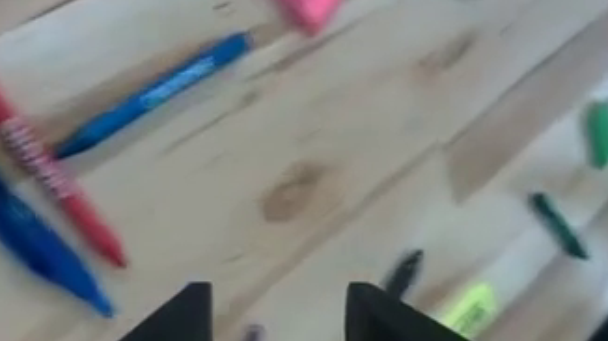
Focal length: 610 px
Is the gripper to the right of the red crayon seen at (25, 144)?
Yes
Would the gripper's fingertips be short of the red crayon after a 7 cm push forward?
Yes
